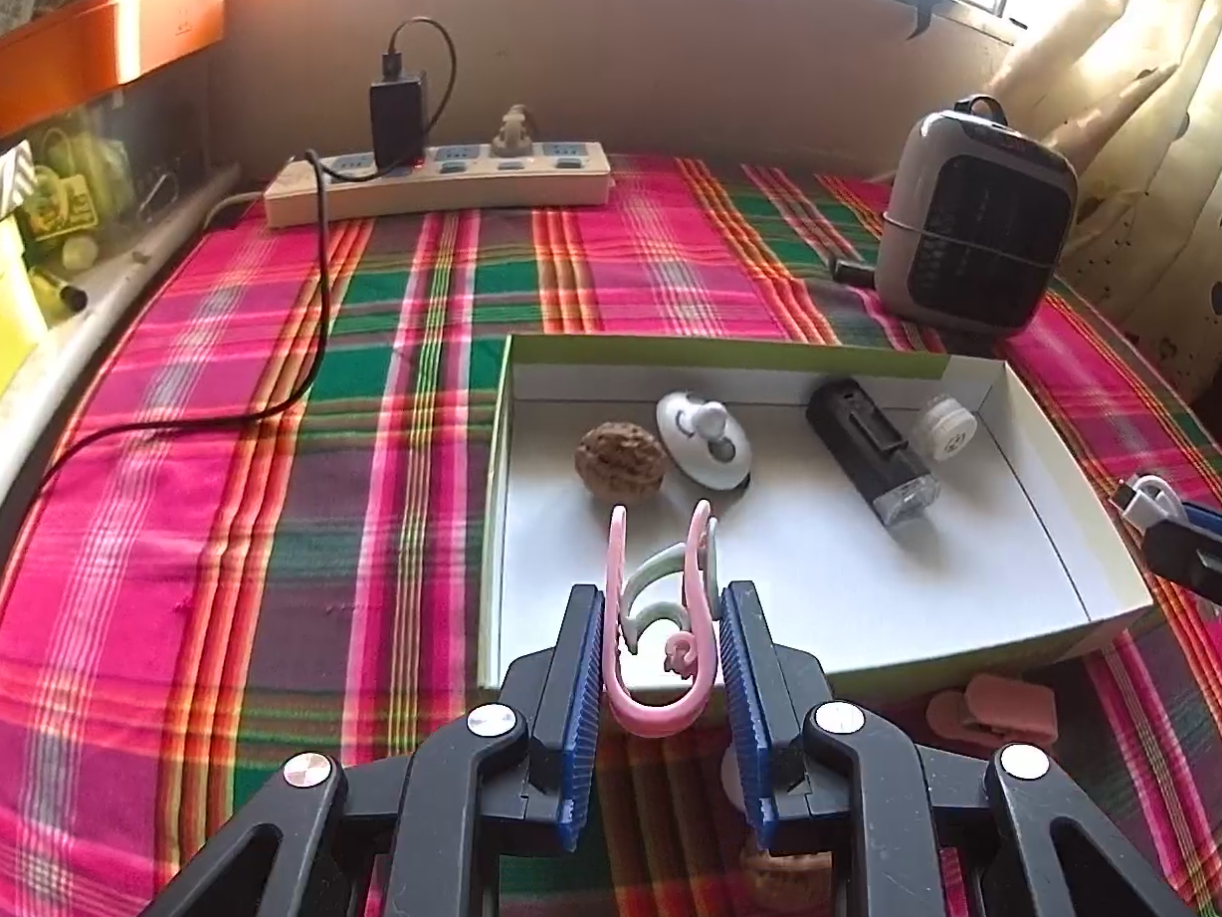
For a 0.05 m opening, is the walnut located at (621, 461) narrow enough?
Yes.
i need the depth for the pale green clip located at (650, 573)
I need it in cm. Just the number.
13.2
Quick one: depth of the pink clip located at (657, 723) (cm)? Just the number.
10.3
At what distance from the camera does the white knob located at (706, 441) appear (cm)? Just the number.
22.5
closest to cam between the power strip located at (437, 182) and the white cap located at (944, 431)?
white cap
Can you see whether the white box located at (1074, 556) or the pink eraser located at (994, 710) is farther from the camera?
white box
